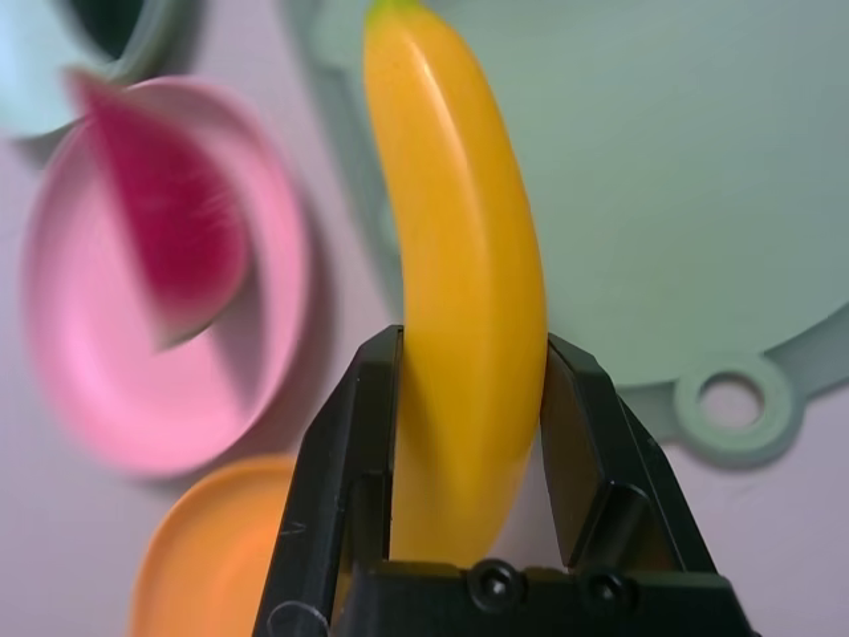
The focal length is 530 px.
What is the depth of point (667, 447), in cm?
18.4
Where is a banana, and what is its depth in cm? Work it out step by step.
Location: (472, 365)
Opposite edges: (404, 283), (542, 275)
Size in pixels = √((542 - 404)² + (283 - 275)²) = 138 px
Real size ≈ 3.0 cm
Depth = focal length × real size / size in pixels = 530 × 3.0 / 138 = 11.5 cm
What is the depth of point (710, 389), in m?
0.176
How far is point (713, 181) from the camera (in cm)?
17.7
